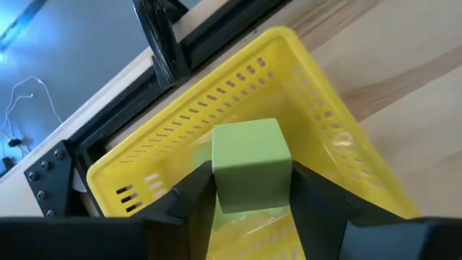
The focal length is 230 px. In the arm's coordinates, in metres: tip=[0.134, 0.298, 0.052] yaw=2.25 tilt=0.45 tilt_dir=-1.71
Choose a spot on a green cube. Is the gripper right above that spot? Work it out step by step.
Green cube: at (250, 152)
Going straight down, the gripper lands at: (254, 172)
Error right in the picture ≈ 0.002 m
Error up in the picture ≈ 0.012 m
Picture right, in the arm's axes = (cos(yaw), sin(yaw)) = (cos(2.25), sin(2.25)) = (-0.628, 0.778)
Picture up, in the arm's axes = (-sin(yaw), cos(yaw)) = (-0.778, -0.628)
Move = error right × picture right + error up × picture up = 0.002 × (-0.628, 0.778) + 0.012 × (-0.778, -0.628) = (-0.011, -0.006) m
Target = tip + move = (0.134, 0.298) + (-0.011, -0.006) = (0.123, 0.292) m
Distance to move = √((-0.011)² + (-0.006)²) = 0.013 m
Lined up (within 0.02 m)? 0.013 < 0.02, so yes
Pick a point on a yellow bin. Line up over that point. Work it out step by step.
Yellow bin: at (268, 83)
Going straight down, the gripper lands at: (254, 172)
Error right in the picture ≈ -0.003 m
Error up in the picture ≈ 0.052 m
Picture right, in the arm's axes = (cos(yaw), sin(yaw)) = (cos(2.25), sin(2.25)) = (-0.628, 0.778)
Picture up, in the arm's axes = (-sin(yaw), cos(yaw)) = (-0.778, -0.628)
Move = error right × picture right + error up × picture up = -0.003 × (-0.628, 0.778) + 0.052 × (-0.778, -0.628) = (-0.039, -0.035) m
Target = tip + move = (0.134, 0.298) + (-0.039, -0.035) = (0.095, 0.263) m
Distance to move = √((-0.039)² + (-0.035)²) = 0.052 m
Already lined up (within 0.02 m)? 0.052 ≥ 0.02, so no
